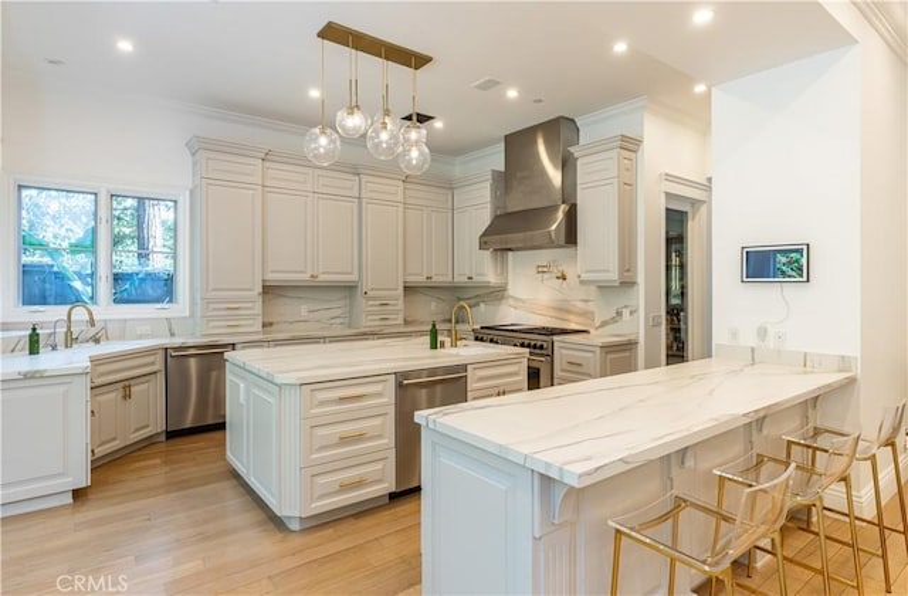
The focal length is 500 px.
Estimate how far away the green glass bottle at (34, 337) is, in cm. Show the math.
Endpoints: (34, 323), (34, 355)
Actual size: about 21.2 cm
Size in pixels = 355 - 323 = 32 px
Depth = focal length * actual size / size in pixels = 500 * 21.2 / 32 = 331.2 cm
